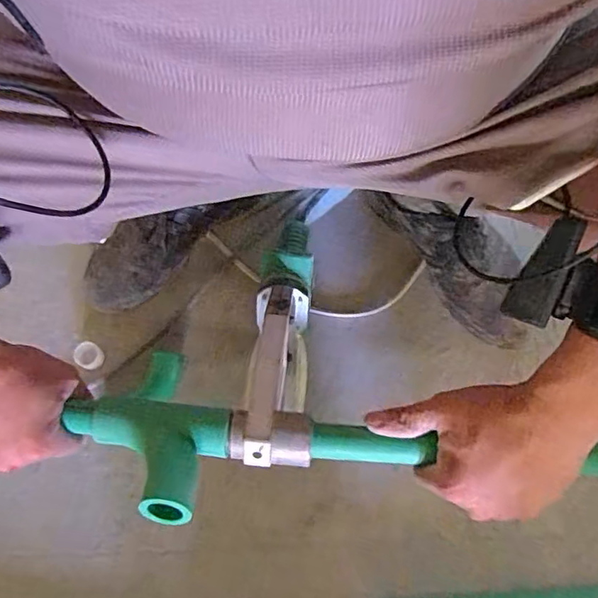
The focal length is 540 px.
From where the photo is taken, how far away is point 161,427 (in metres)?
0.382

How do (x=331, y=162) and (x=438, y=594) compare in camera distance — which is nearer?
(x=331, y=162)

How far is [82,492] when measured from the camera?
58.5cm

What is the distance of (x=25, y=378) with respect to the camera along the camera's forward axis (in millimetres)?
377

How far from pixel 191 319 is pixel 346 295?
0.185 meters

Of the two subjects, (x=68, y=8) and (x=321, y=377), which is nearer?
(x=68, y=8)

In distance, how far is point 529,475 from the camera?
1.139 feet

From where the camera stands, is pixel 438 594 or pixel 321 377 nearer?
pixel 438 594

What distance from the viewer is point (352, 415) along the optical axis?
600 millimetres

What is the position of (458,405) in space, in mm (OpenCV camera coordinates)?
(107, 72, 364)

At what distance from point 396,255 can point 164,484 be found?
1.310 ft

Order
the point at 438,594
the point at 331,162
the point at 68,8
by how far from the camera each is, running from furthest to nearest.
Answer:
the point at 438,594 → the point at 331,162 → the point at 68,8

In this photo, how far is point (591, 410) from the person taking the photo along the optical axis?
32.3cm

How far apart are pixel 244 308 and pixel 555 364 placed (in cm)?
37.7

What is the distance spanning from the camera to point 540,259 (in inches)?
13.76

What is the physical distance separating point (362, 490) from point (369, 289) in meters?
0.228

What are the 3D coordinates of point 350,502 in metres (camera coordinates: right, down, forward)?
(0.055, 0.217, 0.576)

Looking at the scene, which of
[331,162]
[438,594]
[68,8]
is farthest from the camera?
[438,594]

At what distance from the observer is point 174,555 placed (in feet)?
1.804

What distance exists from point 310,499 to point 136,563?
0.187 m

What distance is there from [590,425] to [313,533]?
1.095 ft

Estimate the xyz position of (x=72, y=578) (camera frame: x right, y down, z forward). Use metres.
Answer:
(-0.229, 0.283, 0.546)

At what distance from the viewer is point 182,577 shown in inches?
21.20
